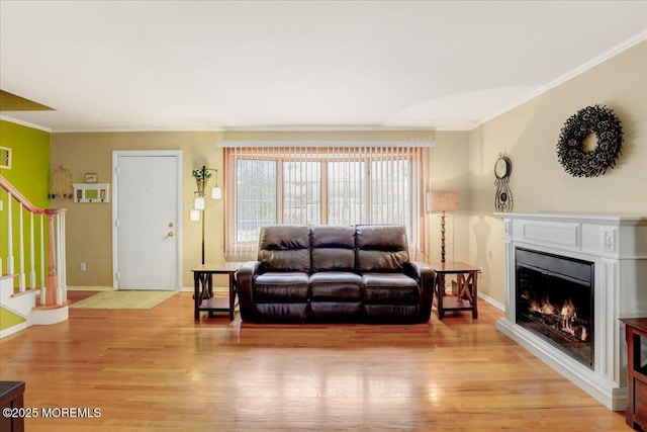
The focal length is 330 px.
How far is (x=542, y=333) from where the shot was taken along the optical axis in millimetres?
2787

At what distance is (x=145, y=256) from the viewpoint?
4.92m

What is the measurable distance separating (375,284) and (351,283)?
0.26 metres

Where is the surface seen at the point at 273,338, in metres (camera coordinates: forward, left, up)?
(3.18, 0.48, -1.17)

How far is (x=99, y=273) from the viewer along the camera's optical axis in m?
4.98

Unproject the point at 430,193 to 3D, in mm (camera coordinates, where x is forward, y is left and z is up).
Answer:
(4328, -1386, 289)

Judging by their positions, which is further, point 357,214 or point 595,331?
point 357,214

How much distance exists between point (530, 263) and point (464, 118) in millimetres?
2305

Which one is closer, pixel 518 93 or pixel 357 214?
pixel 518 93

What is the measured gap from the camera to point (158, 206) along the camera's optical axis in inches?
193

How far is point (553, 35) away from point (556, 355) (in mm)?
2339

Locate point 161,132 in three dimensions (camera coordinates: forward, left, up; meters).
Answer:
(4.93, 2.40, 1.24)

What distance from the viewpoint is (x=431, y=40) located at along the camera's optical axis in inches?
94.3

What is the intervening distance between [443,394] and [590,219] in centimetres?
151

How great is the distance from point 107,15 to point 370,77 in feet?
6.65

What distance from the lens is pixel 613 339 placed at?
2.08m

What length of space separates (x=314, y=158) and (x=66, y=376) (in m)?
3.60

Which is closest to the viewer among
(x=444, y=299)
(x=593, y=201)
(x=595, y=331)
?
(x=595, y=331)

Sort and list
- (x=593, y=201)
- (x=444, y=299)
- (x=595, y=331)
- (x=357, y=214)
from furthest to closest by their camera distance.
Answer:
(x=357, y=214) → (x=444, y=299) → (x=593, y=201) → (x=595, y=331)

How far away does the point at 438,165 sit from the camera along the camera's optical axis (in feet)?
16.0

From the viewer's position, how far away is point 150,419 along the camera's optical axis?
1.96m

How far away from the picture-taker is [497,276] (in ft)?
13.6

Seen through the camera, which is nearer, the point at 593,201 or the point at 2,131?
the point at 593,201
